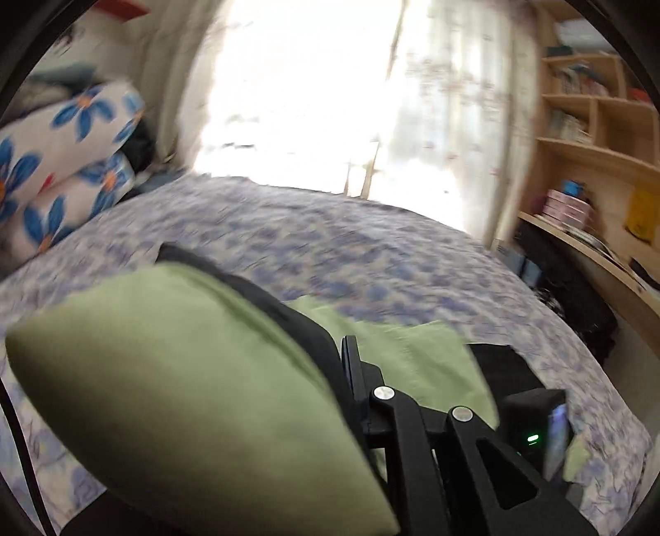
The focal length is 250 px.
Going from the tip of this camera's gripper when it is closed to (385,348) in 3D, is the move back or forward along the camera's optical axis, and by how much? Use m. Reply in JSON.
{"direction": "forward", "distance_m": 0.186}

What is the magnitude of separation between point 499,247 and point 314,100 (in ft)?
4.297

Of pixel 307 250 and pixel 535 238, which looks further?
pixel 535 238

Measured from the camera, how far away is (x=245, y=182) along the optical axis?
111.6cm

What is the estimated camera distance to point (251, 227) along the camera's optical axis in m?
0.637

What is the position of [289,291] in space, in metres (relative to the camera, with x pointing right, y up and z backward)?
(-0.067, -0.020, -0.436)

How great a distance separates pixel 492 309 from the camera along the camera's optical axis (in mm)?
534

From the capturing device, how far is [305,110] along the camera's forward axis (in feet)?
3.533

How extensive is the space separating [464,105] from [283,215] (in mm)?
1151

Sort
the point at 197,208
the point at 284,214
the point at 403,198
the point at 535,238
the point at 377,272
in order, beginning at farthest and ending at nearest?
1. the point at 403,198
2. the point at 535,238
3. the point at 284,214
4. the point at 197,208
5. the point at 377,272

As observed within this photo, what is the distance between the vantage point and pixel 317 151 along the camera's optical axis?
119.0 cm

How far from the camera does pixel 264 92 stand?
1.018 m

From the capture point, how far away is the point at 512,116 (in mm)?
907

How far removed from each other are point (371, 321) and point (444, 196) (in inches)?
47.30

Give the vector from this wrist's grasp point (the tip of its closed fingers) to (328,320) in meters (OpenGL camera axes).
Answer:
(0.000, -0.019, -0.199)

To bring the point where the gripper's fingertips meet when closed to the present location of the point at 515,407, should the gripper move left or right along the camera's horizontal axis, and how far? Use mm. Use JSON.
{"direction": "right", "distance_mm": 106}

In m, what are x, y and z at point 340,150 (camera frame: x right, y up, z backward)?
(0.061, 0.664, -1.180)

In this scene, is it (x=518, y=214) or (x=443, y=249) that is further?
(x=518, y=214)

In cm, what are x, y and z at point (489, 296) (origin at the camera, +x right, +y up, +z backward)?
(43.9, -4.4, -59.1)

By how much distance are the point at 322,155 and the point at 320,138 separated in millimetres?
93

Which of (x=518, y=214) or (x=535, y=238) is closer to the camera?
(x=535, y=238)

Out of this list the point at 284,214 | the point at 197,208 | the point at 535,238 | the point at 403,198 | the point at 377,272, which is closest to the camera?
the point at 377,272

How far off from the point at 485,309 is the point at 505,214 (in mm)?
1033

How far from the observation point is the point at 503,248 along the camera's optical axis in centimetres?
120.9

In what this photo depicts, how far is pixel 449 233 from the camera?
1.030 m

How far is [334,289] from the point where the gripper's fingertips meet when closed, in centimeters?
33.8

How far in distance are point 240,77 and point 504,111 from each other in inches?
56.07
